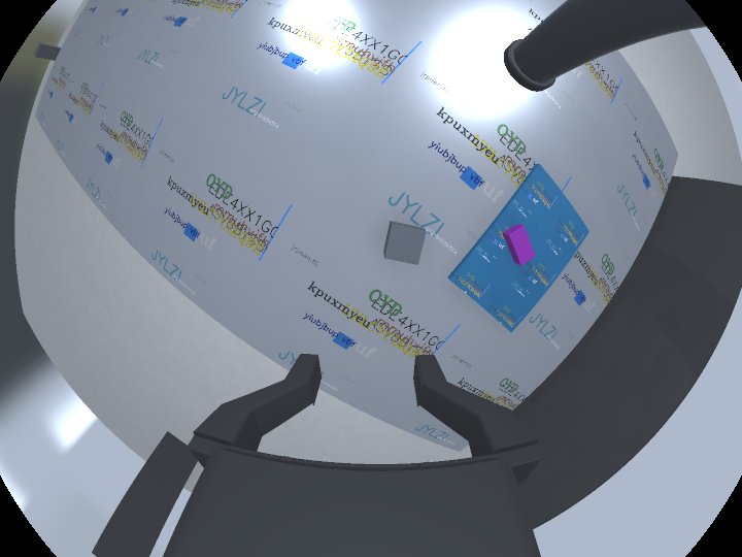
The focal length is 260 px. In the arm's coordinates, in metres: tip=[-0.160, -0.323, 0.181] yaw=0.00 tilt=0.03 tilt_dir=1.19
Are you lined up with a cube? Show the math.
Cube: pixel (404, 242)
Where the gripper would land: (373, 247)
Offset right in the image ≈ 0.038 m
Offset up in the image ≈ 0.014 m
Image right, in the arm's axes = (cos(yaw), sin(yaw)) = (cos(0.00), sin(0.00)) = (1.000, 0.000)
Image up, in the arm's axes = (-sin(yaw), cos(yaw)) = (0.000, 1.000)
Move = offset right × image right + offset up × image up = 0.038 × (1.000, 0.000) + 0.014 × (0.000, 1.000) = (0.038, 0.014) m
Target = tip + move = (-0.160, -0.323) + (0.038, 0.014) = (-0.122, -0.309) m
Distance to move = √(0.038² + 0.014²) = 0.040 m
Lined up (within 0.02 m)? 0.040 ≥ 0.02, so no
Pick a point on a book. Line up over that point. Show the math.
Book: pixel (496, 262)
Where the gripper would land: (373, 247)
Offset right in the image ≈ 0.178 m
Offset up in the image ≈ -0.019 m
Image right, in the arm's axes = (cos(yaw), sin(yaw)) = (cos(0.00), sin(0.00)) = (1.000, 0.000)
Image up, in the arm's axes = (-sin(yaw), cos(yaw)) = (0.000, 1.000)
Move = offset right × image right + offset up × image up = 0.178 × (1.000, 0.000) + (-0.019) × (0.000, 1.000) = (0.178, -0.019) m
Target = tip + move = (-0.160, -0.323) + (0.178, -0.019) = (0.018, -0.342) m
Distance to move = √(0.178² + (-0.019)²) = 0.179 m
Lined up already (within 0.02 m)? 0.179 ≥ 0.02, so no
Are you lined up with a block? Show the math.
Block: pixel (518, 244)
Where the gripper would land: (373, 247)
Offset right in the image ≈ 0.201 m
Offset up in the image ≈ 0.012 m
Image right, in the arm's axes = (cos(yaw), sin(yaw)) = (cos(0.00), sin(0.00)) = (1.000, 0.000)
Image up, in the arm's axes = (-sin(yaw), cos(yaw)) = (0.000, 1.000)
Move = offset right × image right + offset up × image up = 0.201 × (1.000, 0.000) + 0.012 × (0.000, 1.000) = (0.201, 0.012) m
Target = tip + move = (-0.160, -0.323) + (0.201, 0.012) = (0.041, -0.311) m
Distance to move = √(0.201² + 0.012²) = 0.201 m
Lined up (within 0.02 m)? 0.201 ≥ 0.02, so no
